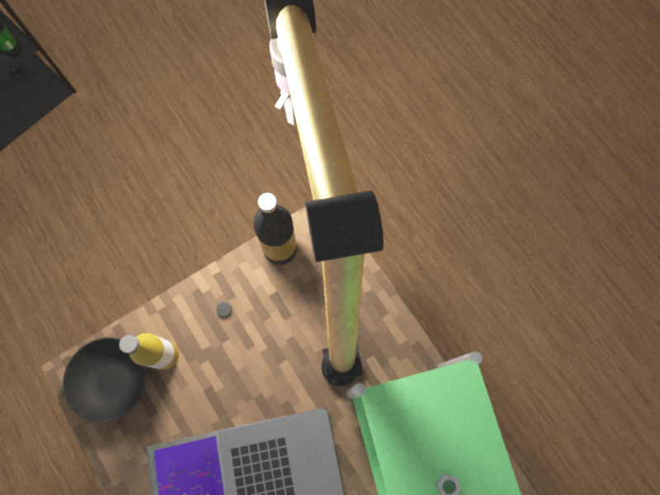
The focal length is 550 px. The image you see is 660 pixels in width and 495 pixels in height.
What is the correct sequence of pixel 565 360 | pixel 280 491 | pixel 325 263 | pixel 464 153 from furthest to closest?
pixel 464 153 → pixel 565 360 → pixel 280 491 → pixel 325 263

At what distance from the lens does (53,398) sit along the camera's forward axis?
6.118ft

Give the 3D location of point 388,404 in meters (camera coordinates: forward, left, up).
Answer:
(0.894, -0.094, -0.254)

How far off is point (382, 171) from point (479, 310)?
0.629m

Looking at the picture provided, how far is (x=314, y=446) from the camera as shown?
1.119 meters

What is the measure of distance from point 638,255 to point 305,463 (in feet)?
5.087

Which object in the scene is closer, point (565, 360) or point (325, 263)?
point (325, 263)

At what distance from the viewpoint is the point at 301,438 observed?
112.3 cm

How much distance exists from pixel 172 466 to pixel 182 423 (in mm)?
172

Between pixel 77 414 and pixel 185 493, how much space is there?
285 mm

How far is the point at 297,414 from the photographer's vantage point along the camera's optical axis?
1.136 meters

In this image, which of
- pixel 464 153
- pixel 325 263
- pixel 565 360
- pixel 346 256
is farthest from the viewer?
pixel 464 153

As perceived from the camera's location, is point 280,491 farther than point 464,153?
No

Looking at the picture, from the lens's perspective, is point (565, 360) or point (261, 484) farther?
point (565, 360)

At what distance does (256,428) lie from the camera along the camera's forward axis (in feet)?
3.698

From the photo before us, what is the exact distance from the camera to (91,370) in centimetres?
115.8

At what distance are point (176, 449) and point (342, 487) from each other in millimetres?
340

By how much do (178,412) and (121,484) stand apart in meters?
0.172

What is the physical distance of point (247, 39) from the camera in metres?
2.261

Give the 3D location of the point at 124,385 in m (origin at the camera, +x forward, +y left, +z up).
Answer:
(1.155, 0.430, -0.289)

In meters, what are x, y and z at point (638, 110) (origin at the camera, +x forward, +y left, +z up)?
(2.193, -1.222, 0.545)

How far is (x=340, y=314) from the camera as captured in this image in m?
0.705

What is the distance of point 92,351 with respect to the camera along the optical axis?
1149mm
